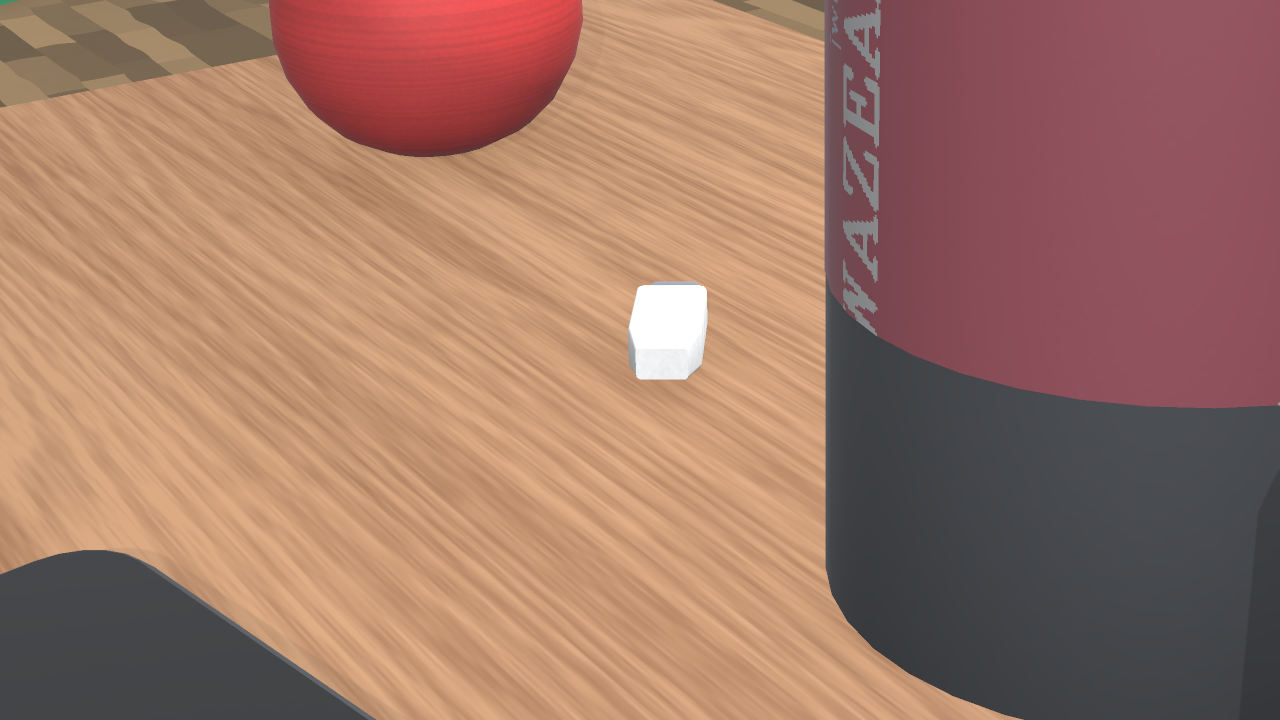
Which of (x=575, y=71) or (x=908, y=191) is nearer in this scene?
(x=908, y=191)

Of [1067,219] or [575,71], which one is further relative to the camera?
[575,71]

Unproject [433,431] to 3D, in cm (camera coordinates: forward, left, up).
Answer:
(31.1, 3.0, -1.0)

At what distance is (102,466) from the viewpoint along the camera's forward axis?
0.999 feet

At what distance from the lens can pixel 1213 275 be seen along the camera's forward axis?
21.2 cm

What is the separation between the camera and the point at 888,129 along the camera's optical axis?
0.23m

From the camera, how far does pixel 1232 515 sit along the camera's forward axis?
0.733 feet

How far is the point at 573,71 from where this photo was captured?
1.543 feet

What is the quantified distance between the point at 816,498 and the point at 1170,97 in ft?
0.32

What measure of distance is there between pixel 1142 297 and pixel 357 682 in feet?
0.33

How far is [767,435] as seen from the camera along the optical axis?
1.004 ft

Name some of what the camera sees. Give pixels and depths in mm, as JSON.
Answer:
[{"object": "plug", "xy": [667, 330], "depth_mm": 323}]

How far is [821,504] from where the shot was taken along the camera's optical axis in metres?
0.29

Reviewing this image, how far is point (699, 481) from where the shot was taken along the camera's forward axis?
11.57 inches

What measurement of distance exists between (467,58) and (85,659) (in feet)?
0.58

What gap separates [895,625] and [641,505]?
50mm

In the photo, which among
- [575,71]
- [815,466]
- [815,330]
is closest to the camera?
[815,466]

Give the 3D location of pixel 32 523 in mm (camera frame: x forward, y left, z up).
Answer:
(290, 81, -22)
